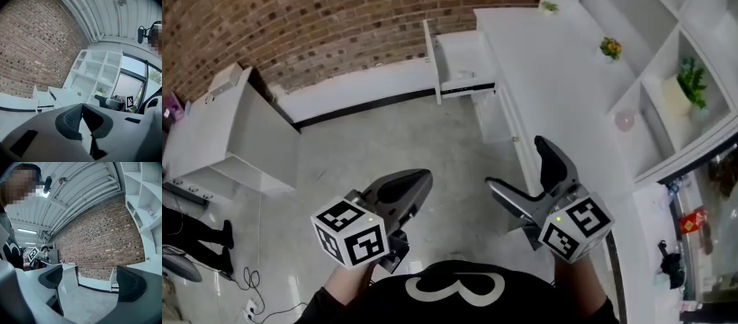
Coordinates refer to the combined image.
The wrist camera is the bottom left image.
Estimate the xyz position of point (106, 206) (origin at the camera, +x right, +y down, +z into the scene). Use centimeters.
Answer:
(67.8, -103.5, 101.7)

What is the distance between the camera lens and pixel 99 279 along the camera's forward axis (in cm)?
99.8

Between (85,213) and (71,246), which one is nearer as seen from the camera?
(85,213)

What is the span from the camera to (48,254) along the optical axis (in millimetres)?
2082

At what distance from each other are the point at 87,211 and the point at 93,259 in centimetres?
154.0

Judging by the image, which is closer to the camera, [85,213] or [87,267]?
[87,267]

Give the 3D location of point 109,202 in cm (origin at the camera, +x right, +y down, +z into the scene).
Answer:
(77.1, -114.0, 94.7)

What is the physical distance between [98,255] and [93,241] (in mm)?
387

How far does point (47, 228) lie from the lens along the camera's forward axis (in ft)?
8.951

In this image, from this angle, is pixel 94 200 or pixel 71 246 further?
pixel 71 246

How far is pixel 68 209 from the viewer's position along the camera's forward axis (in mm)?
1406

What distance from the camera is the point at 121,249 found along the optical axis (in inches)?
30.13

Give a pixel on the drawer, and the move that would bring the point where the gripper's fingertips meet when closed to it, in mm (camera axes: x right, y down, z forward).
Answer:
(114,281), offset (520, 588, 445)

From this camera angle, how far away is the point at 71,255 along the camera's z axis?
174.8 centimetres

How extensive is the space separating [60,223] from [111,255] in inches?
91.28

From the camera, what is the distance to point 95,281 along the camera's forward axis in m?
1.047

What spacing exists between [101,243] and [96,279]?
977 mm

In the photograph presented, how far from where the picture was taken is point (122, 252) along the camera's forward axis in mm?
746
